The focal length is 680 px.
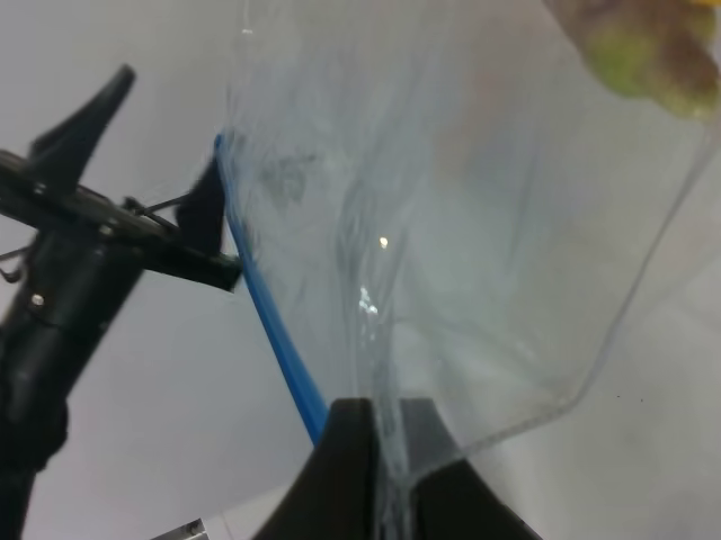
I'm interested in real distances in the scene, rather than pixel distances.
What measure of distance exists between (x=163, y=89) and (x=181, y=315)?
0.503 feet

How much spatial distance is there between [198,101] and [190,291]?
13.0 centimetres

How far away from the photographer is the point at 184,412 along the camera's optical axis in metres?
0.504

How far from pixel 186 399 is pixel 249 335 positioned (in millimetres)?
67

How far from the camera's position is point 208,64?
0.453m

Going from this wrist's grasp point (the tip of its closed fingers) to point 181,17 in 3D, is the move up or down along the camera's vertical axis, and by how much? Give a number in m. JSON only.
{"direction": "up", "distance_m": 0.193}

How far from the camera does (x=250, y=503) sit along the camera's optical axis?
1.724ft

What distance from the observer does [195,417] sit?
505 mm

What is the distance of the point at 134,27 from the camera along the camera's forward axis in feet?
1.447

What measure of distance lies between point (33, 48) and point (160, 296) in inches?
6.90

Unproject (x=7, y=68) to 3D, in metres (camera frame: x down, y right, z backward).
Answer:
(-0.127, -0.222, -0.432)

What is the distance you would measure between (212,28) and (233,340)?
21.2 centimetres

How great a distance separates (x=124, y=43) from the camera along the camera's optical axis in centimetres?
44.2

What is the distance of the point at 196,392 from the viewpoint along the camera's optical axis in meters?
0.499

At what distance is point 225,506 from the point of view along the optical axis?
0.525 meters

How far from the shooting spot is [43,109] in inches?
17.34

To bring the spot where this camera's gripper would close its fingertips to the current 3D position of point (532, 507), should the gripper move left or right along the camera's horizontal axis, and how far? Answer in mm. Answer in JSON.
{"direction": "right", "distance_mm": 108}

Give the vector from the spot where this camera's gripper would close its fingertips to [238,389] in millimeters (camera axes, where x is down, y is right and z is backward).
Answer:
(57, -94, -382)

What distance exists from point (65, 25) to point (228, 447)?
309mm

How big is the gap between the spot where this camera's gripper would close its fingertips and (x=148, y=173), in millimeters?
388

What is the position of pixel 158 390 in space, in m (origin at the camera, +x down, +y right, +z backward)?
(0.086, -0.147, -0.496)

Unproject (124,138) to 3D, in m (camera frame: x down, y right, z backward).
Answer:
(-0.088, -0.158, -0.458)
